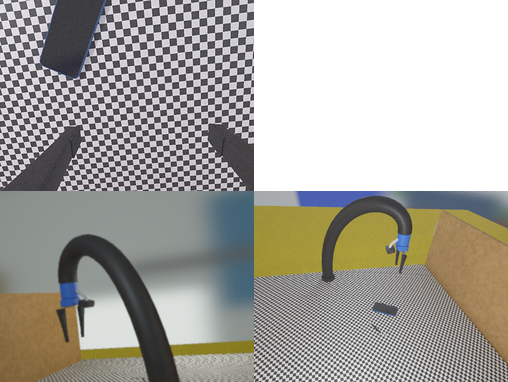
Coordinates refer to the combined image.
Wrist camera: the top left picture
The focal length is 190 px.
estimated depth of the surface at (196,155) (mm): 380
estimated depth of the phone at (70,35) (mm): 315
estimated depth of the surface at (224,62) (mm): 328
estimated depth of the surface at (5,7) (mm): 314
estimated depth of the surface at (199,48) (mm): 323
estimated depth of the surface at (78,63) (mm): 328
